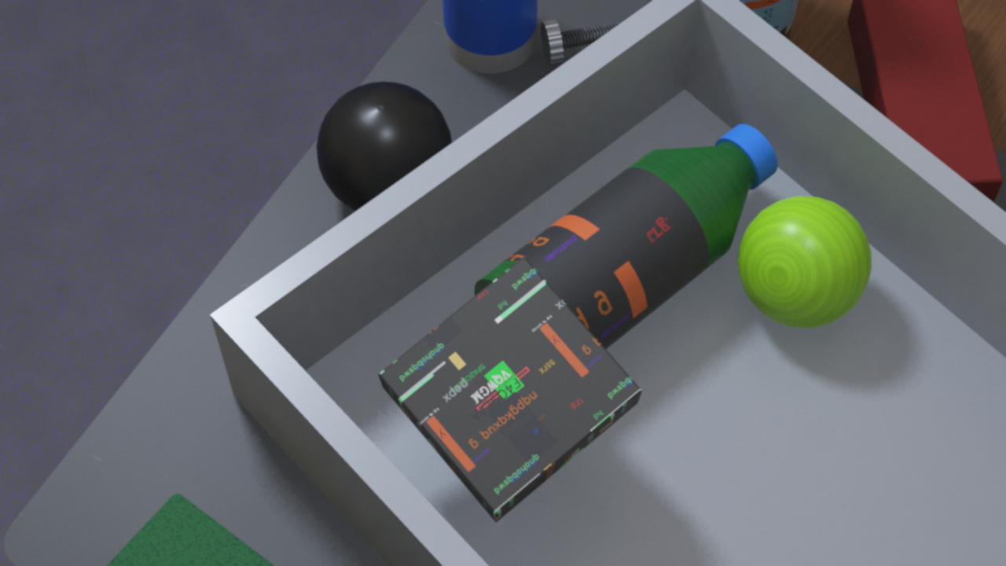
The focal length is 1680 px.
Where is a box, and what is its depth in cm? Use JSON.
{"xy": [510, 388], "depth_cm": 70.6}
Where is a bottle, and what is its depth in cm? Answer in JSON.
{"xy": [648, 231], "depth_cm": 76.8}
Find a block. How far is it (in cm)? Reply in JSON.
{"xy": [926, 82], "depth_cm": 85.0}
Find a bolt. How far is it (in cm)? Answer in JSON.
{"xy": [568, 38], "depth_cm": 88.8}
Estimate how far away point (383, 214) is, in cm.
75.8
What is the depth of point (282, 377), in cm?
71.4
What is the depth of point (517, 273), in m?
0.72
